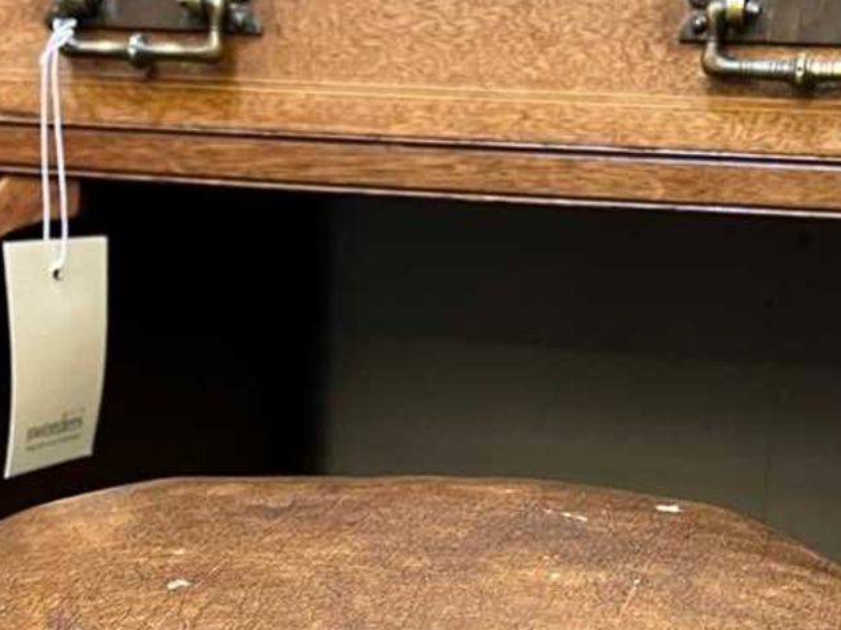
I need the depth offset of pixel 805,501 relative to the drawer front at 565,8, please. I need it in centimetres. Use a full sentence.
Compared with the drawer front at 565,8, pixel 805,501 is farther from the lens by 51.7 centimetres.
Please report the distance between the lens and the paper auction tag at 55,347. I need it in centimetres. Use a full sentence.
The camera is separated from the paper auction tag at 55,347 by 109.3 centimetres.
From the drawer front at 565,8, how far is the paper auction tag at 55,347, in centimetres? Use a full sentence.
Measured point to point, the drawer front at 565,8 and the paper auction tag at 55,347 are 25.5 centimetres apart.
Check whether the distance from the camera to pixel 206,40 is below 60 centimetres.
nope
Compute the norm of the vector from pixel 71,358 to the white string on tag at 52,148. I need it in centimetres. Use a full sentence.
Between pixel 71,358 and the white string on tag at 52,148, the distance is 8.7 centimetres.
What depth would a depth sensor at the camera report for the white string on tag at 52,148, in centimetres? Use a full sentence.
From the viewpoint of this photo, the white string on tag at 52,148 is 107.7 centimetres away.
